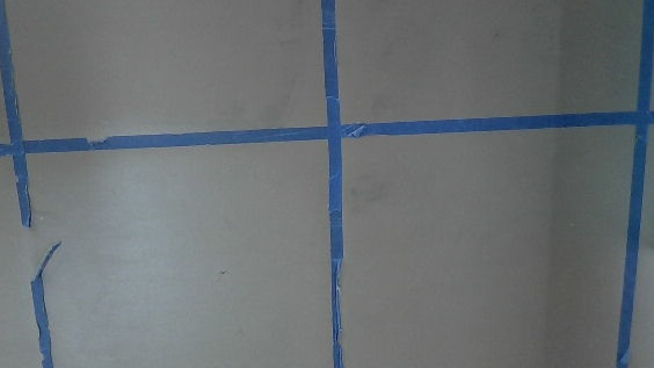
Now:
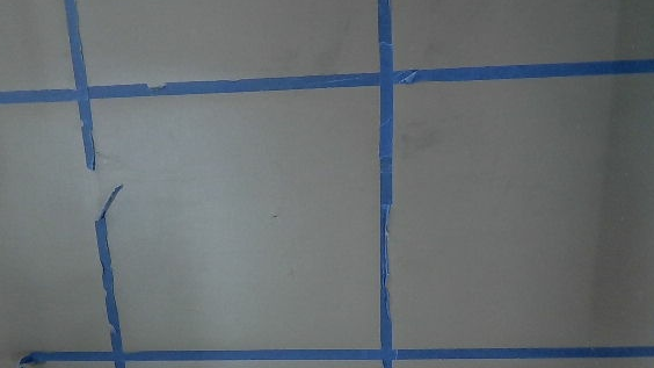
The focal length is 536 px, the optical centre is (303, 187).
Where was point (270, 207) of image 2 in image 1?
[218, 263]
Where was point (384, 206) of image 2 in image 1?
[335, 260]
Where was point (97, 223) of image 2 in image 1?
[34, 283]
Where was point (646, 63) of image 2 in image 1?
[587, 117]
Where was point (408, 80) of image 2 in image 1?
[356, 134]
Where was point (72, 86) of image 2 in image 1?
[6, 140]
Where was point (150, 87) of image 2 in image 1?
[89, 141]
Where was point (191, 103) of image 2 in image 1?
[134, 158]
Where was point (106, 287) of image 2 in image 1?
[42, 351]
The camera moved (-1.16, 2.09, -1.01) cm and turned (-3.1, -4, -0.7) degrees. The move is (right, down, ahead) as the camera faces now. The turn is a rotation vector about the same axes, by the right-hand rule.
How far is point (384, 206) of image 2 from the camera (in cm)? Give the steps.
In image 1: (335, 260)
Lens distortion: small
Corrected for the turn = (335, 260) rotated by (3.1, 4, 0.7) degrees = (372, 232)
Disparity in y = 232 - 206 = 26 px
Pixels from centre = 232 - 187 = 45 px
Depth = (focal length * move down - pixels from centre * move ahead) / disparity = (536 * 2.09 - 45 * (-1.01)) / 26 = (1120.24 - (-45.45)) / 26 = 1165.69 / 26 = 44.8 cm
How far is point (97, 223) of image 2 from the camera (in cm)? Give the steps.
In image 1: (34, 283)
Lens distortion: small
Corrected for the turn = (34, 283) rotated by (3.1, 4, 0.7) degrees = (80, 248)
Disparity in y = 248 - 223 = 25 px
Pixels from centre = 248 - 187 = 61 px
Depth = (focal length * move down - pixels from centre * move ahead) / disparity = (536 * 2.09 - 61 * (-1.01)) / 25 = (1120.24 - (-61.61)) / 25 = 1181.85 / 25 = 47.3 cm
